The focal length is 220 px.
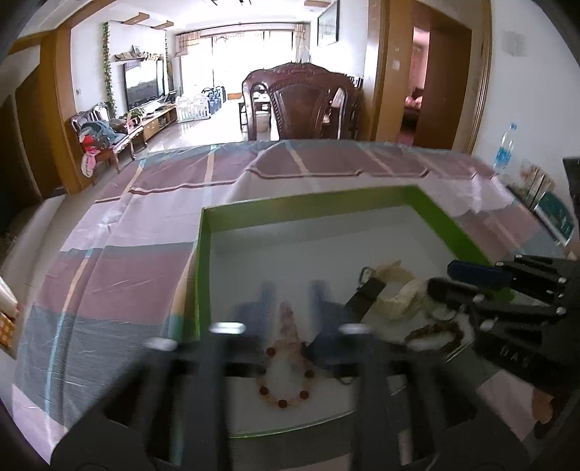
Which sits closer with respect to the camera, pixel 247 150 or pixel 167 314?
pixel 167 314

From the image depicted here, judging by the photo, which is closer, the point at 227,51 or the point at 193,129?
the point at 193,129

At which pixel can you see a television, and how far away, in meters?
(143, 82), 2.866 meters

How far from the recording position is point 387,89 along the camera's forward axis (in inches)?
64.68

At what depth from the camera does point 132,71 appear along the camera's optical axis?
2429mm

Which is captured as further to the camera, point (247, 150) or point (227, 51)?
point (227, 51)

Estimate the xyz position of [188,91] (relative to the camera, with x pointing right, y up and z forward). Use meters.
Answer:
(-2.446, 3.316, 4.177)

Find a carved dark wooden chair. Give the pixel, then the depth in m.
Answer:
(300,105), 0.781 m

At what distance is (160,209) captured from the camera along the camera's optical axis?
33.1 centimetres

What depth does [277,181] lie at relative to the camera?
0.401 meters

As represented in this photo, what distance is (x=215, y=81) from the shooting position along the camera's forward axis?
4191 millimetres

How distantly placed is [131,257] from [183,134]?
3655 mm

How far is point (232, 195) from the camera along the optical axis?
340 millimetres

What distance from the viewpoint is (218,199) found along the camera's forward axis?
355mm

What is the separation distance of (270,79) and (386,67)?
153.9cm

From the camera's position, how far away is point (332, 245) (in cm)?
27.5

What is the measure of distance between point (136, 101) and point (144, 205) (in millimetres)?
4246

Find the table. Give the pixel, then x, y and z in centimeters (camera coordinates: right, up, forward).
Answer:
(152,261), at (-17.9, -4.1, 24.8)

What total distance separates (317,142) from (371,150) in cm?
14.8

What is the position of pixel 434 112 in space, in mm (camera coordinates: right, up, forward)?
(1971, 1604, 2271)
